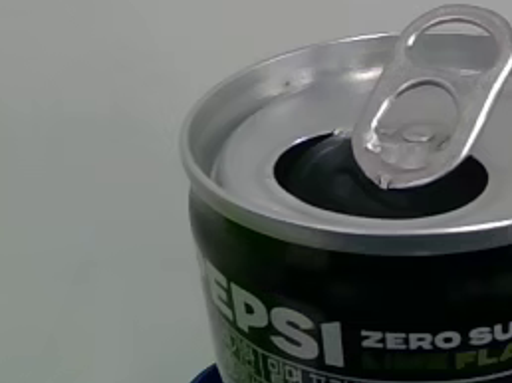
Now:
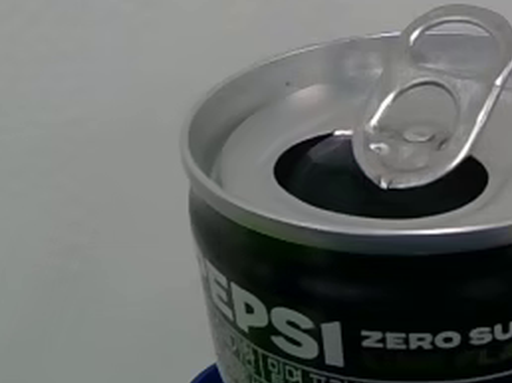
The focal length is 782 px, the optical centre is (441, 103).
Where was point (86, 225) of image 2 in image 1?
[157, 111]
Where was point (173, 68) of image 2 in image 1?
[250, 2]
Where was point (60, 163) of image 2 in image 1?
[150, 60]
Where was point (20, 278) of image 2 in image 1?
[95, 146]
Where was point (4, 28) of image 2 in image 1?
out of view
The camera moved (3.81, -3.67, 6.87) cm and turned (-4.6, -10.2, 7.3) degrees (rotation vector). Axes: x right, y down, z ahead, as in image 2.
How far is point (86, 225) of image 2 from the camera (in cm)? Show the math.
Same point in image 1: (157, 111)
Lens distortion: small
With the camera's turn undone = (157, 111) rotated by (4.6, 10.2, -7.3) degrees = (305, 75)
Disparity in x = 305 - 86 = 219 px
Pixels from centre = 305 - 441 = -136 px
Depth = (focal length * move right - pixels from centre * move ahead) / disparity = (782 * 3.81 - (-136) * 6.87) / 219 = (2979.42 - (-934.32)) / 219 = 3913.74 / 219 = 17.9 cm
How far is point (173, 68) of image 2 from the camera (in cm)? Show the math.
Same point in image 1: (250, 2)
Lens distortion: small
With the camera's turn undone = (250, 2) rotated by (4.6, 10.2, -7.3) degrees = (376, -43)
Disparity in x = 376 - 173 = 203 px
Pixels from centre = 376 - 441 = -65 px
Depth = (focal length * move right - pixels from centre * move ahead) / disparity = (782 * 3.81 - (-65) * 6.87) / 203 = (2979.42 - (-446.55)) / 203 = 3425.97 / 203 = 16.9 cm
